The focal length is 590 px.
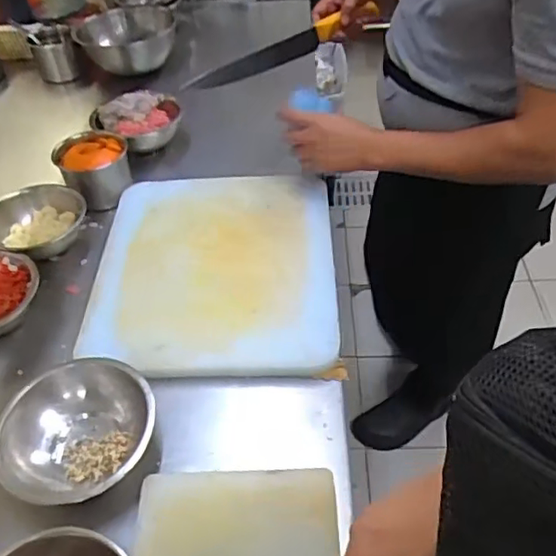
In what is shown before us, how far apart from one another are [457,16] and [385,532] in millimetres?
619

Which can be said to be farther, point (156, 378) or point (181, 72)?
point (181, 72)

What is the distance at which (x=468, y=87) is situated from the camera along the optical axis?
2.612ft

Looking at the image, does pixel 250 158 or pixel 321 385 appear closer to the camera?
pixel 321 385

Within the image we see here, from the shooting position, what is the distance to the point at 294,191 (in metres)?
0.96

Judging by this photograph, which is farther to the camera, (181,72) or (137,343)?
(181,72)

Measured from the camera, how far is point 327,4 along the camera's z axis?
1.02 meters

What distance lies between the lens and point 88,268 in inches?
35.31

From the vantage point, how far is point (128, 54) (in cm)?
124.1

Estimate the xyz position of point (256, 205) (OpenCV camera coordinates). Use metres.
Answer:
(-0.035, -0.116, 0.940)

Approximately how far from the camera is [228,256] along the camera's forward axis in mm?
866

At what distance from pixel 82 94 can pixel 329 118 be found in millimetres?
659

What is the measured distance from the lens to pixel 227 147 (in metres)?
1.19

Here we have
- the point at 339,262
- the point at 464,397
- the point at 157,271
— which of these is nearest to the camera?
the point at 464,397

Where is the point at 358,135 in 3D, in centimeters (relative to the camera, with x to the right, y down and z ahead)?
(11.9, -21.0, 86.3)

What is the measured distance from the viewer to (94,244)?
94.1 centimetres

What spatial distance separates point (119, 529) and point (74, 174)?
1.862 feet

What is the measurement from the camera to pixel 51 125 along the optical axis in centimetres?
122.8

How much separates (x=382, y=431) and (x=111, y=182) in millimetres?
983

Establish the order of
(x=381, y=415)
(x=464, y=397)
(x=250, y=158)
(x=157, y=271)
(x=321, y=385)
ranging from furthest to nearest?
(x=381, y=415), (x=250, y=158), (x=157, y=271), (x=321, y=385), (x=464, y=397)

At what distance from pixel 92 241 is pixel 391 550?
68.1 cm

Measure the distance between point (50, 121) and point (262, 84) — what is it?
477 millimetres

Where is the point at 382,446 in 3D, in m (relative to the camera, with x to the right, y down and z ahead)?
(0.280, 0.449, 1.565)
